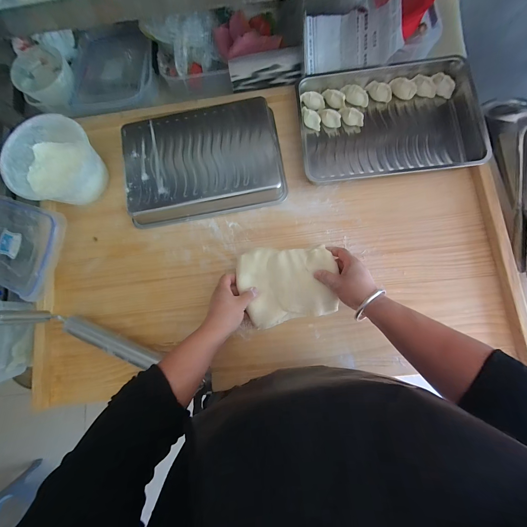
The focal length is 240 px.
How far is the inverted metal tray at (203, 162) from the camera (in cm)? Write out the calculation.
Endpoints: (124, 177), (279, 147)
Physical size ~ 32.0 cm
Size in the image = sqrt((279 - 124)**2 + (177 - 147)**2) = 158 px
Distance from the camera = focal length * physical size / size in the image = 240 * 32.0 / 158 = 48.6 cm
